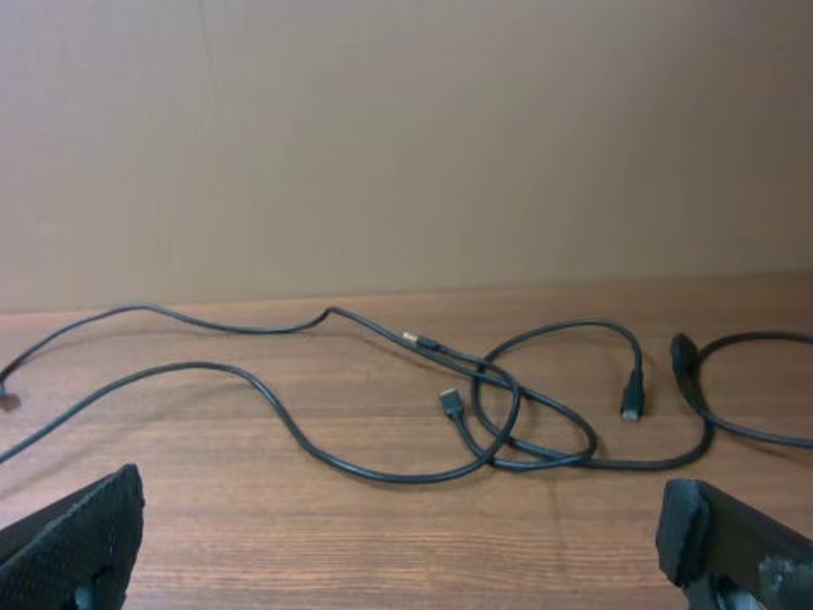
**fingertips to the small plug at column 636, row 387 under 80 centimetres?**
Yes.

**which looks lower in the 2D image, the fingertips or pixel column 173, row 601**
Pixel column 173, row 601.

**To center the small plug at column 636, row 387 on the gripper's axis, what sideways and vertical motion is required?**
16.9 centimetres to the right and 15.8 centimetres down.

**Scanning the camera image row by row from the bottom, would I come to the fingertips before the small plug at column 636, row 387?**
Yes.

